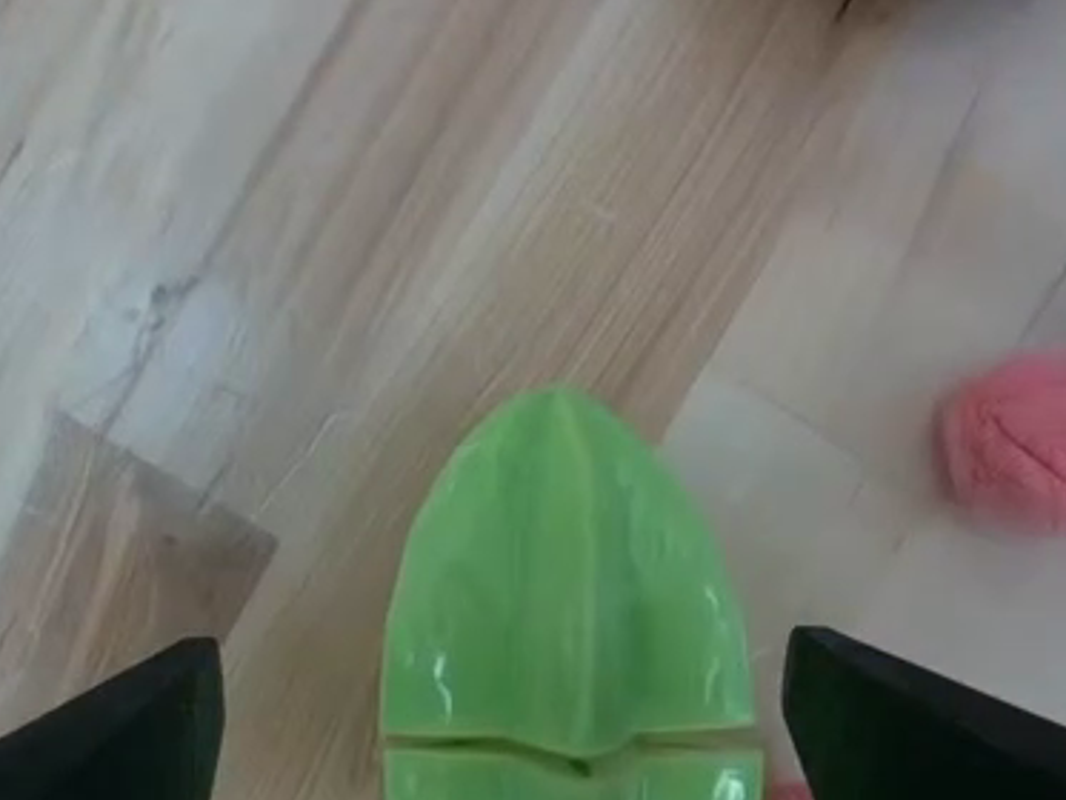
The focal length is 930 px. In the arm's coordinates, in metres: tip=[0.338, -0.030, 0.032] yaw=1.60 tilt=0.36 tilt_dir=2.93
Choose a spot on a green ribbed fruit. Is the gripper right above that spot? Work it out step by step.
Green ribbed fruit: at (570, 690)
Going straight down, the gripper lands at: (492, 667)
Gap right in the image: about 0.008 m
Gap up in the image: about -0.002 m
Image right, in the arm's axes = (cos(yaw), sin(yaw)) = (cos(1.60), sin(1.60)) = (-0.029, 1.000)
Image up, in the arm's axes = (-sin(yaw), cos(yaw)) = (-1.000, -0.029)
Move = gap right * image right + gap up * image up = 0.008 * (-0.029, 1.000) + (-0.002) * (-1.000, -0.029) = (0.002, 0.008) m
Target = tip + move = (0.338, -0.030) + (0.002, 0.008) = (0.340, -0.022) m
Length of the move = sqrt(0.002^2 + 0.008^2) = 0.008 m
Lined up (within 0.02 m)? 0.008 < 0.02, so yes
